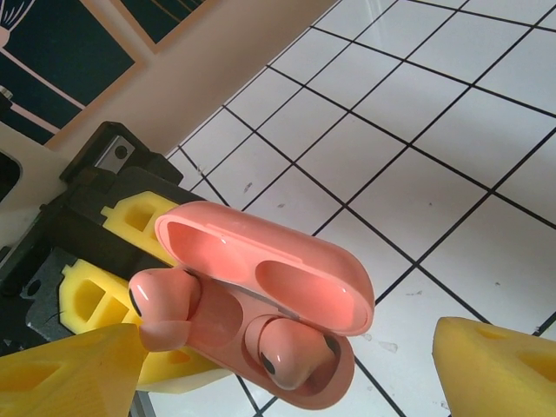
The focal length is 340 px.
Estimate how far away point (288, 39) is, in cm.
59.1
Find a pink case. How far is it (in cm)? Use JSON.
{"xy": [259, 268], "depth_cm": 8.4}
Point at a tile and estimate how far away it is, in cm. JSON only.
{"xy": [418, 199], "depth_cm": 34.9}
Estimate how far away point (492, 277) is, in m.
0.288
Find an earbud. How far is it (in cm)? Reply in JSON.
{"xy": [165, 294], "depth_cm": 8.8}
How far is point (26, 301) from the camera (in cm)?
12.1
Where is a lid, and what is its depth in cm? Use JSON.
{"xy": [321, 267], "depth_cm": 7.3}
